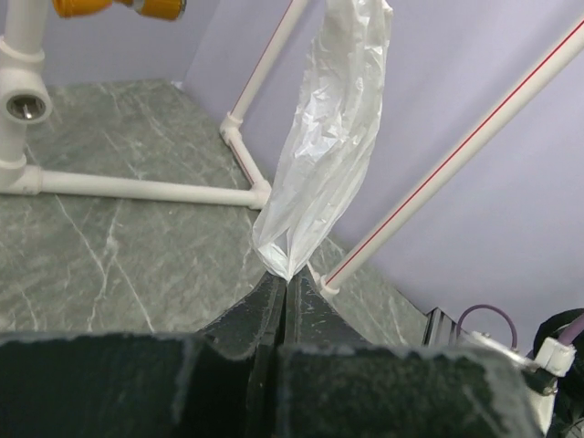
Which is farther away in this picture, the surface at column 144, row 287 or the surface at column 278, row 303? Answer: I'd go with the surface at column 144, row 287.
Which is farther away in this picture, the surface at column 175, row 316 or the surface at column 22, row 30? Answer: I'd go with the surface at column 175, row 316.
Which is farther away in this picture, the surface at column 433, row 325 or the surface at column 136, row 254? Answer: I'd go with the surface at column 433, row 325.
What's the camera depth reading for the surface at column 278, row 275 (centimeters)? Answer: Around 12.0cm.
